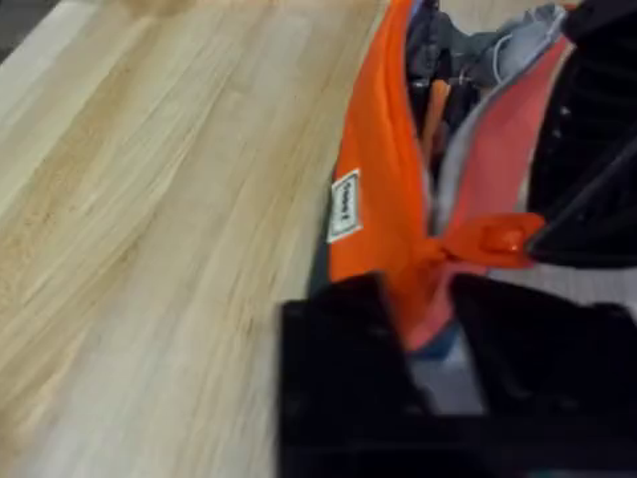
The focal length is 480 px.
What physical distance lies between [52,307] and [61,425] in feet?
0.215

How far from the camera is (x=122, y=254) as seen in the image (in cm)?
28.0

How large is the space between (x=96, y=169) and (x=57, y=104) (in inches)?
2.98

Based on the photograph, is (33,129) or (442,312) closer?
(442,312)

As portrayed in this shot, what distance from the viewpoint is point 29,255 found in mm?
279

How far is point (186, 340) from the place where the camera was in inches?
9.89

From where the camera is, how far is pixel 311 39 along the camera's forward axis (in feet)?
1.267

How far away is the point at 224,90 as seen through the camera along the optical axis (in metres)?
0.354

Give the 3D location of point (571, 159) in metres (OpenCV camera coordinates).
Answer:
(0.075, -0.024, 0.147)

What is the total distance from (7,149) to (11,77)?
7.6 centimetres

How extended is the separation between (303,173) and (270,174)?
0.84 inches

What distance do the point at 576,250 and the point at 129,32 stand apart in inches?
15.06

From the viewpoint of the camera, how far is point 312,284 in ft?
0.880

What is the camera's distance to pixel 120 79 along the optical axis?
14.23 inches

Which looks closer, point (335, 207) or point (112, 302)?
point (335, 207)

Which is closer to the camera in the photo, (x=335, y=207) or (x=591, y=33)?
(x=591, y=33)

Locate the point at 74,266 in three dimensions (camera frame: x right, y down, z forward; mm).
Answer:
(-140, 16, 275)

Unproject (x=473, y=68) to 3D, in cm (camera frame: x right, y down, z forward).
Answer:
(8.8, -9.7, 28.0)

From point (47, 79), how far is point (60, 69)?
13 millimetres

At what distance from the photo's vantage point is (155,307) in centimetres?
26.2

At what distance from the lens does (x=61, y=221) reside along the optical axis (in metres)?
0.292

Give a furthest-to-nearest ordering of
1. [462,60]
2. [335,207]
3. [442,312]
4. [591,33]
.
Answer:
[462,60]
[335,207]
[442,312]
[591,33]

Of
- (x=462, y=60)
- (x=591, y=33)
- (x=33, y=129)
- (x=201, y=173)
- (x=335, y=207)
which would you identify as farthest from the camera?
(x=33, y=129)
